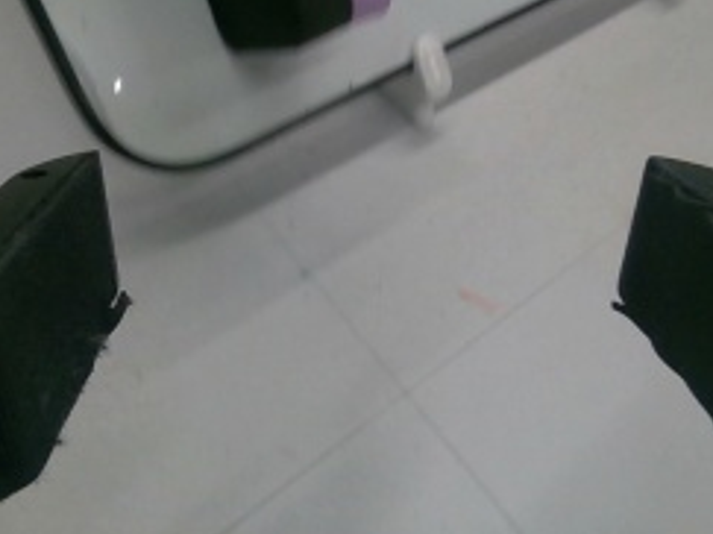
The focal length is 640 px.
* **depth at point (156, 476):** 6.7 inches
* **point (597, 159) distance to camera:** 10.0 inches
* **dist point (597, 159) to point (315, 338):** 5.5 inches
